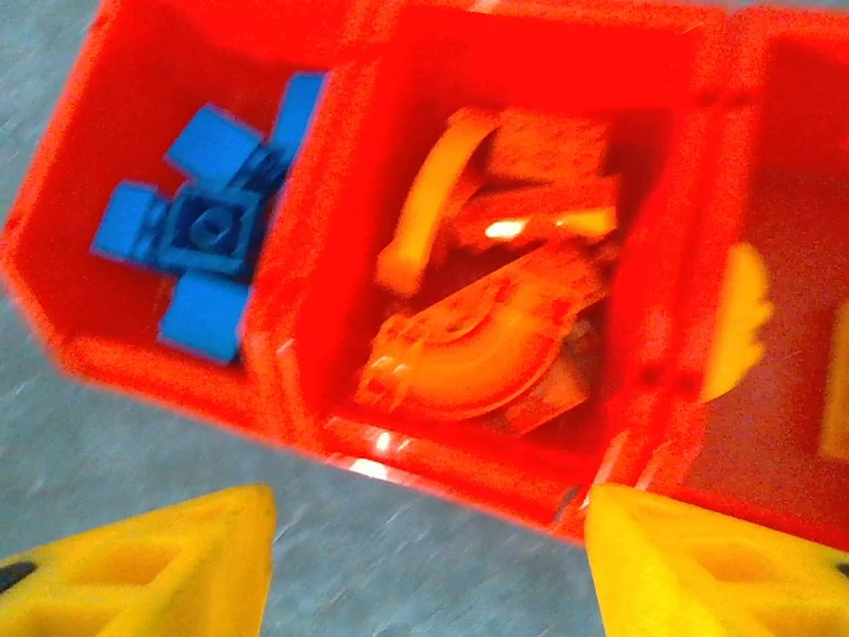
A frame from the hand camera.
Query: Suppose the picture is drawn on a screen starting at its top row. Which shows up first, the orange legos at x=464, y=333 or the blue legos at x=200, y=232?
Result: the blue legos
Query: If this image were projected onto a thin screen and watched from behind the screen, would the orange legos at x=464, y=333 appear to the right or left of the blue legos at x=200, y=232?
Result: left
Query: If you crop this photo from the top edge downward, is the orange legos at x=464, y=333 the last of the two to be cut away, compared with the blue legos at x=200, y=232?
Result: yes
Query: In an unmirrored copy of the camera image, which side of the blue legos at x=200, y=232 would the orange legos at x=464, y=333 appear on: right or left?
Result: right
